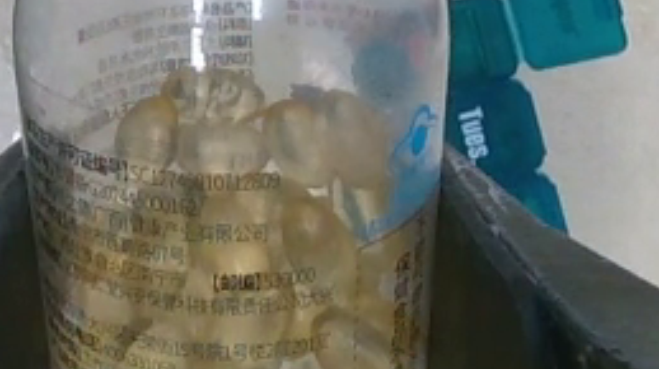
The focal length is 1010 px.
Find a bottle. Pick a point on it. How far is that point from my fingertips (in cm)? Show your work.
Where the fingertips would meet: pixel (242, 161), depth ≈ 14.9 cm
Bottle: pixel (235, 62), depth ≈ 10.0 cm
Ahead = object depth - fingertip depth = 10.0 - 14.9 = -4.9 cm
Right of the fingertips ≈ 0.0 cm
Down from the fingertips ≈ -1.6 cm
Total distance = √(ahead² + right² + down²) = √((-4.9)² + 0.0² + (-1.6)²) = 5.2 cm
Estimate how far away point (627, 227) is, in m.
0.323
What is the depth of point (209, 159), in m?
0.102
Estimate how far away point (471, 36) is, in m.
0.307
